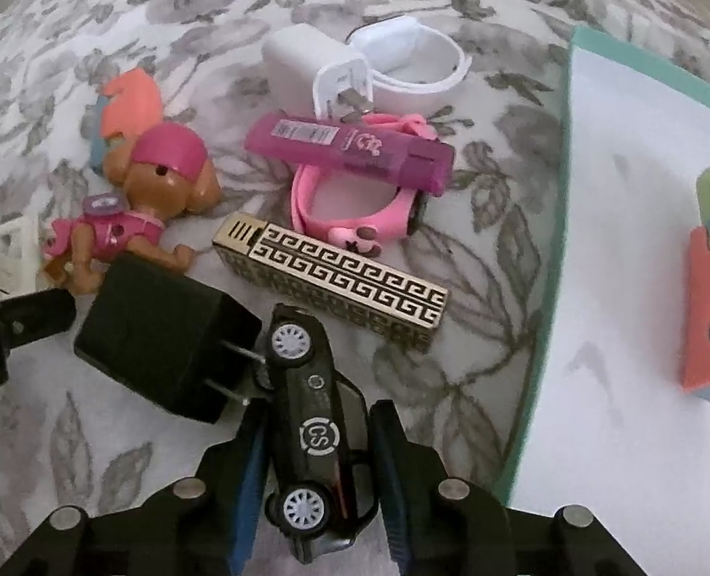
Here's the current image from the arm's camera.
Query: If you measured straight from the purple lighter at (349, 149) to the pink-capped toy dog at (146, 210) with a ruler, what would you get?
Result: About 3.2 inches.
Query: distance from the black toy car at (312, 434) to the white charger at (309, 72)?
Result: Somewhere around 4.9 inches.
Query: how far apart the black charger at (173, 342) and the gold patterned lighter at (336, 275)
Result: That's roughly 2.1 inches.
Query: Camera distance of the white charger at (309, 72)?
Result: Around 5.5 inches.
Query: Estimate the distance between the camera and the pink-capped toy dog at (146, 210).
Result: Roughly 5.7 inches.
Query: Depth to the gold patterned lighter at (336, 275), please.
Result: Around 5.0 inches.
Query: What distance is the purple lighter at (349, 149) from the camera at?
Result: I'd say 5.4 inches.
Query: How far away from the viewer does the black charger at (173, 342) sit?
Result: Estimated at 4.4 inches.
